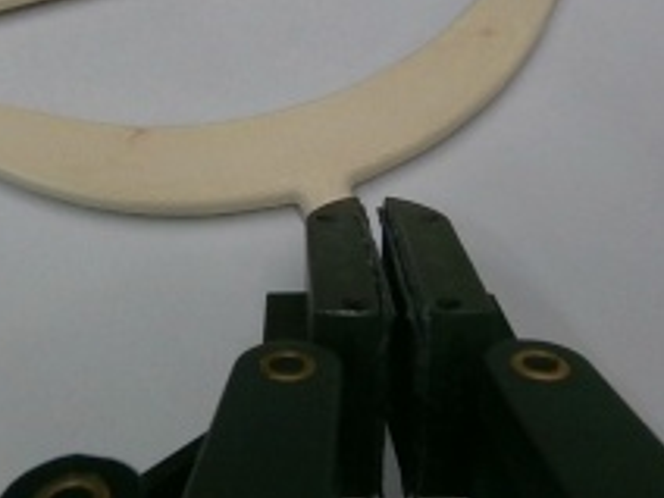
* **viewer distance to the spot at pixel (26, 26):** 13.8 centimeters
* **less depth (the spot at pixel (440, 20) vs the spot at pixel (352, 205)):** the spot at pixel (352, 205)
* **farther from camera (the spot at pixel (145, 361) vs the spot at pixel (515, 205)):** the spot at pixel (515, 205)
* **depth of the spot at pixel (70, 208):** 10.3 centimeters
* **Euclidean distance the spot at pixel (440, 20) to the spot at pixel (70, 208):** 8.2 centimeters
